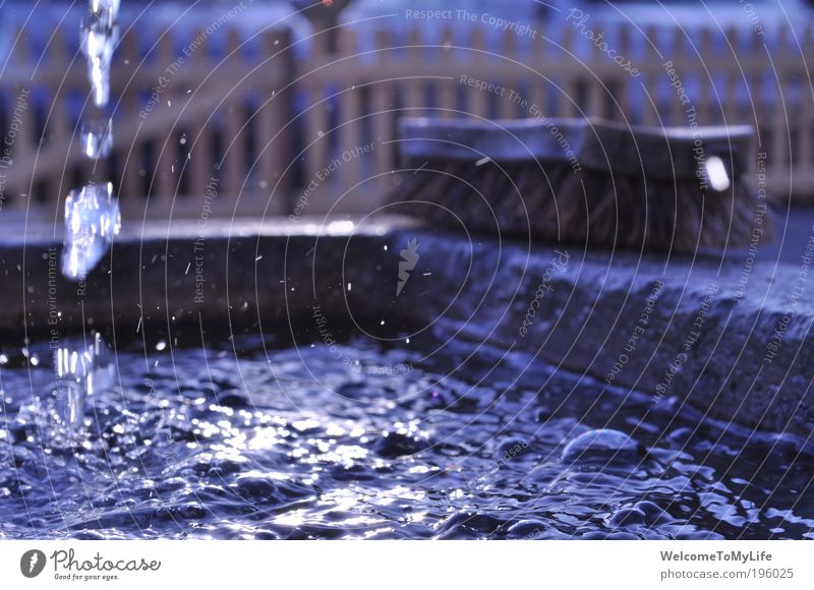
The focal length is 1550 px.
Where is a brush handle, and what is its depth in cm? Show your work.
Pixel: (579, 144)
Edge pixels: (402, 135), (747, 151)
Apparent span = sqrt((747 - 402)^2 + (151 - 135)^2) = 345 px
Real span: about 19.6 cm
Depth = focal length * real span / apparent span = 1550 * 19.6 / 345 = 88.1 cm
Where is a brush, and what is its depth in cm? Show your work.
Pixel: (582, 182)
Edge pixels: (402, 167), (756, 194)
Apparent span = sqrt((756 - 402)^2 + (194 - 167)^2) = 355 px
Real span: about 20.4 cm
Depth = focal length * real span / apparent span = 1550 * 20.4 / 355 = 89.1 cm
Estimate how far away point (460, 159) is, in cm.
95.2
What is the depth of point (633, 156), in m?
0.868
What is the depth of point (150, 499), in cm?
63.9
